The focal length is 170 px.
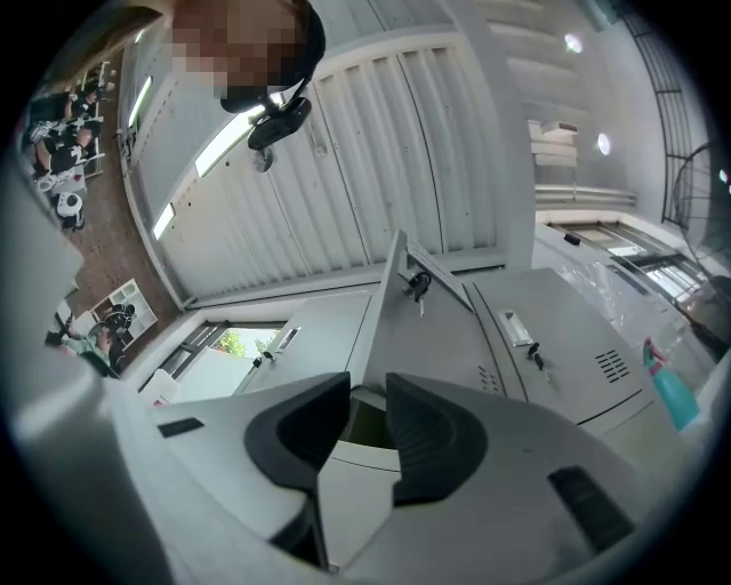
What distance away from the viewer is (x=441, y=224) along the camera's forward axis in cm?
137.0

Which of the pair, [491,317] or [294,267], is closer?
[491,317]

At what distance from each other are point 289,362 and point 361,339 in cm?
19.8

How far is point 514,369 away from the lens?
0.749ft

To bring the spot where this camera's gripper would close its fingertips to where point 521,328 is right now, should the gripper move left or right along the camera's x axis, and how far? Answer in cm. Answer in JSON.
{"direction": "right", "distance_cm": 33.5}

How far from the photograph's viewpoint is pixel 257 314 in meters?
2.153

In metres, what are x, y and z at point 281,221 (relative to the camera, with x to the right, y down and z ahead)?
(-0.901, -0.739, 1.676)

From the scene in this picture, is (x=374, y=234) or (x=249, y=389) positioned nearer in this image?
(x=249, y=389)

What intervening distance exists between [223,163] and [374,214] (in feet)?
6.258

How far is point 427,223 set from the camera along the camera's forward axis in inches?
55.02

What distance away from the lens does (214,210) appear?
1.759 metres

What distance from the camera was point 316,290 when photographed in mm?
1807

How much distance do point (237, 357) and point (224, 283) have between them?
1.484 metres

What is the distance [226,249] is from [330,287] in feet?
5.781

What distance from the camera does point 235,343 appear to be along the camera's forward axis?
2.028 meters

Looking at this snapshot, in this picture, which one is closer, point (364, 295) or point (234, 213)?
point (364, 295)

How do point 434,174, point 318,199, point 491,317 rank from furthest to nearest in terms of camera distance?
point 318,199, point 434,174, point 491,317

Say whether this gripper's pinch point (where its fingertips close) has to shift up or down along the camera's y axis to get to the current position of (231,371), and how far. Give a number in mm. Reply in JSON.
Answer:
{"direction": "down", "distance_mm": 863}

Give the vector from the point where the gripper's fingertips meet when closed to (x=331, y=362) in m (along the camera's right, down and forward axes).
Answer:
(-0.070, 0.114, 0.268)

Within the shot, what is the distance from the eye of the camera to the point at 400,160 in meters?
1.173

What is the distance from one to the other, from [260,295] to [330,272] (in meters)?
1.061

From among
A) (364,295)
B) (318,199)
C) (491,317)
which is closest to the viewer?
(491,317)

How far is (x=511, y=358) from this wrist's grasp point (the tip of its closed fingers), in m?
0.318

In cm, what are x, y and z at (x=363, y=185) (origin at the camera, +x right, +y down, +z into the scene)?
(-1.6, -88.9, 134.2)

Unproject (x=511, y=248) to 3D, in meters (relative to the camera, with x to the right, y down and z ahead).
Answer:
(1.124, -0.321, 1.086)

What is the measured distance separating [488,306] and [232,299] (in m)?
3.091

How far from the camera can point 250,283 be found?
2.315 metres
